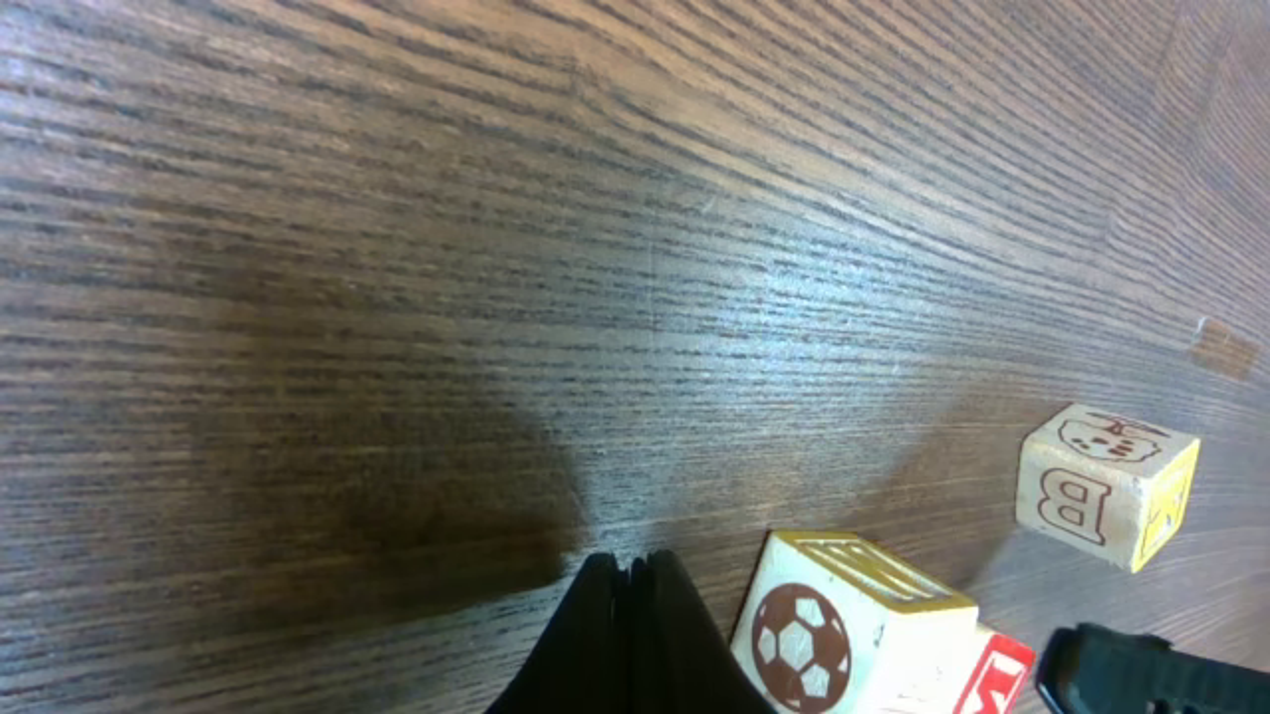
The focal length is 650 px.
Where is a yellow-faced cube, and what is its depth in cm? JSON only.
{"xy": [1104, 463], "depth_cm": 16.3}
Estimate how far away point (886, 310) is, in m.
0.129
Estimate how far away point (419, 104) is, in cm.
7.3
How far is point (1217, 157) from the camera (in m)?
0.205
